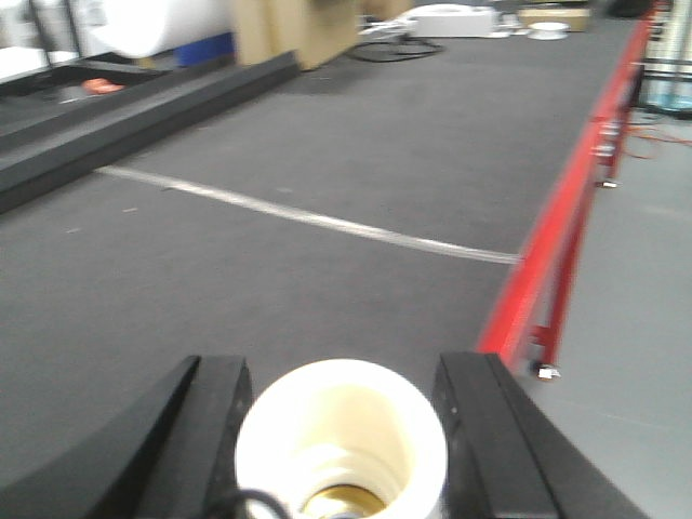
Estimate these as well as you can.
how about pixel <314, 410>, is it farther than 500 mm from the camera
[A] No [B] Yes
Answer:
[A]
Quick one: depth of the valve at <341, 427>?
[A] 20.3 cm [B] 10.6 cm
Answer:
[A]
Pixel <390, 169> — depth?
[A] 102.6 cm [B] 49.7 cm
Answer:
[A]
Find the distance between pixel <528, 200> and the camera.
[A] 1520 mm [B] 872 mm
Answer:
[B]
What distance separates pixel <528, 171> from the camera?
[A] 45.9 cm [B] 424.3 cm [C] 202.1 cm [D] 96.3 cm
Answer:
[D]
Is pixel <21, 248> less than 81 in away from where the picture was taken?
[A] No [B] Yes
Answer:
[B]
